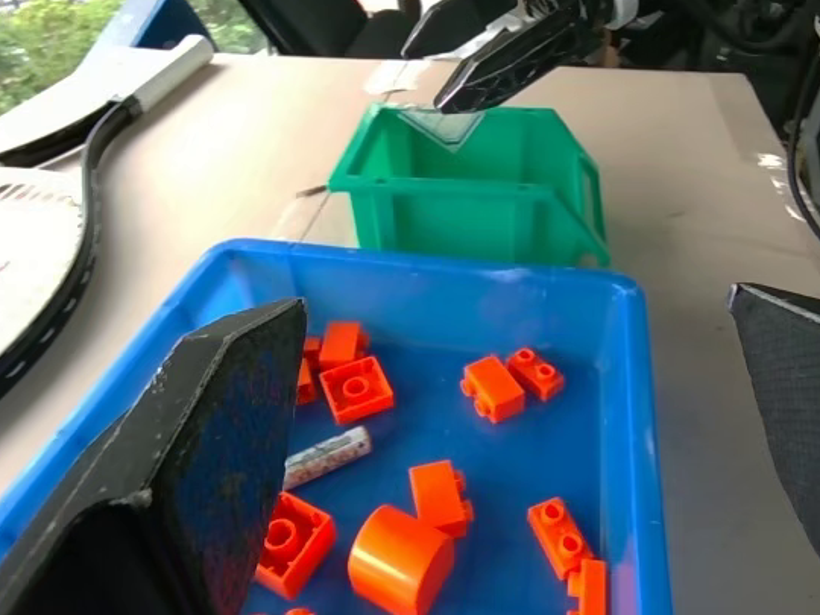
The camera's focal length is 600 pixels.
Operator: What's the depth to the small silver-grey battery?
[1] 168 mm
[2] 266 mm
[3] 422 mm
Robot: 2
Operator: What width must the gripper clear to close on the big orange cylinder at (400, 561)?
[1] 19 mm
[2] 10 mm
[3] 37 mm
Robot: 3
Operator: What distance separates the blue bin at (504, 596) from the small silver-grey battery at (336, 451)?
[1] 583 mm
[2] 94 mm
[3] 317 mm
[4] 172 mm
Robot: 2
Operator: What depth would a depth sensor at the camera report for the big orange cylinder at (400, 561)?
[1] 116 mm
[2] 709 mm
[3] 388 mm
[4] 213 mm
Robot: 4
